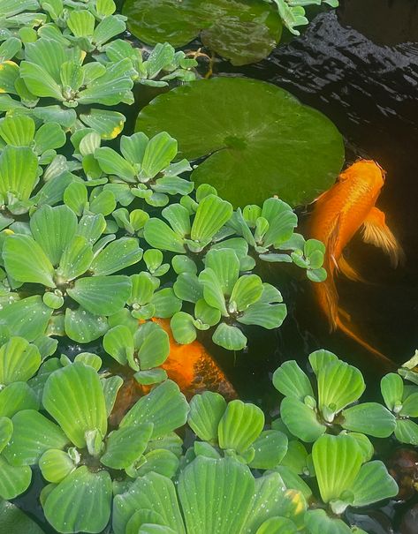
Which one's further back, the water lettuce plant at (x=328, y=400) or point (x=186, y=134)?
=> Comparing the water lettuce plant at (x=328, y=400) with point (x=186, y=134), the object at greater depth is point (x=186, y=134).
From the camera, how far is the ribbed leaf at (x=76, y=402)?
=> The distance from the camera to the ribbed leaf at (x=76, y=402) is 69.1 centimetres.
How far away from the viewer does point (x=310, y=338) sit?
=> Judging by eye, point (x=310, y=338) is 85.8 centimetres from the camera.
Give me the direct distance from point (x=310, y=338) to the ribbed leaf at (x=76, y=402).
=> From point (x=310, y=338) to the ribbed leaf at (x=76, y=402) it is 28.1 centimetres.
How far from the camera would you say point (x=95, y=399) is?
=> Along the camera's viewing axis, point (x=95, y=399) is 69.6 centimetres out.
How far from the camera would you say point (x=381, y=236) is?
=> The distance from the camera to point (x=381, y=236) is 100.2 centimetres.
